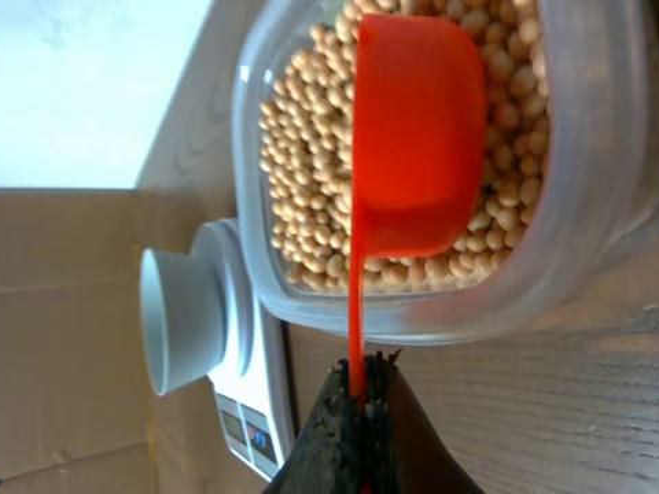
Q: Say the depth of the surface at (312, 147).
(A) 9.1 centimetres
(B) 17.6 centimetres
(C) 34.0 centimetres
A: (B) 17.6 centimetres
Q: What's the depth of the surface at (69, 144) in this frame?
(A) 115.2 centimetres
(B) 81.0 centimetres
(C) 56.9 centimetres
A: (B) 81.0 centimetres
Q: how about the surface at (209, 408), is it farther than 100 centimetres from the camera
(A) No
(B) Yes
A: (A) No
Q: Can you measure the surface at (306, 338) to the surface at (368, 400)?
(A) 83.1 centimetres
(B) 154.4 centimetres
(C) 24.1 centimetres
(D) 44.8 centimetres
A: (C) 24.1 centimetres
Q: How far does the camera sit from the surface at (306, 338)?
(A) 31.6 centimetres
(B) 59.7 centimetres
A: (A) 31.6 centimetres
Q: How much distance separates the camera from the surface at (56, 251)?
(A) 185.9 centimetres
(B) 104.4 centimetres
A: (B) 104.4 centimetres
